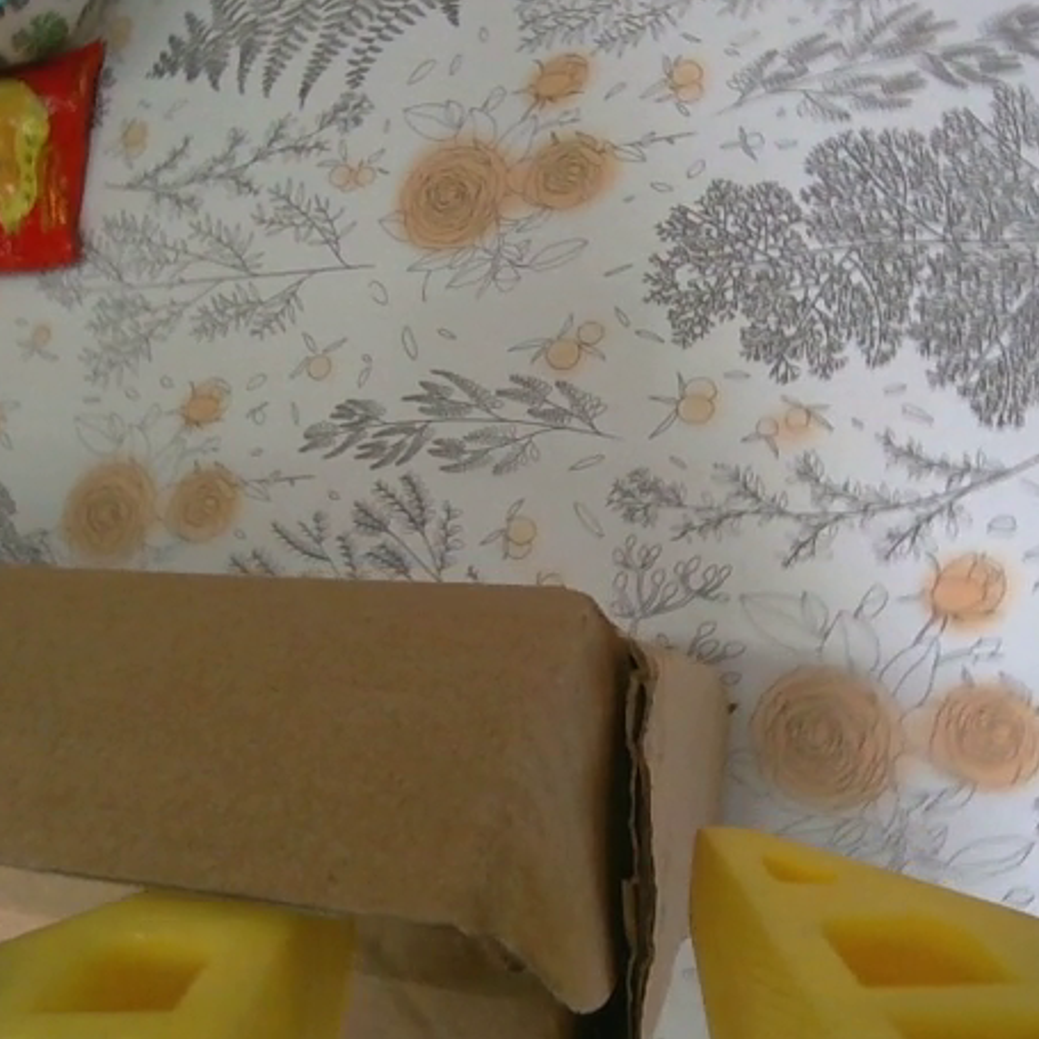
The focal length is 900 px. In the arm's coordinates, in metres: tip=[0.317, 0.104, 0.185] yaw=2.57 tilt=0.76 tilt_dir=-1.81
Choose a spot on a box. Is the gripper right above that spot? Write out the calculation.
Box: pixel (455, 766)
Where the gripper would land: (522, 875)
Gap right in the image ≈ 0.000 m
Gap up in the image ≈ 0.011 m
Image right, in the arm's axes = (cos(yaw), sin(yaw)) = (cos(2.57), sin(2.57)) = (-0.841, 0.541)
Image up, in the arm's axes = (-sin(yaw), cos(yaw)) = (-0.541, -0.841)
Move = gap right × image right + gap up × image up = 0.000 × (-0.841, 0.541) + 0.011 × (-0.541, -0.841) = (-0.006, -0.009) m
Target = tip + move = (0.317, 0.104) + (-0.006, -0.009) = (0.311, 0.095) m
Length of the move = √((-0.006)² + (-0.009)²) = 0.011 m
Lined up (within 0.02 m)? 0.011 < 0.02, so yes
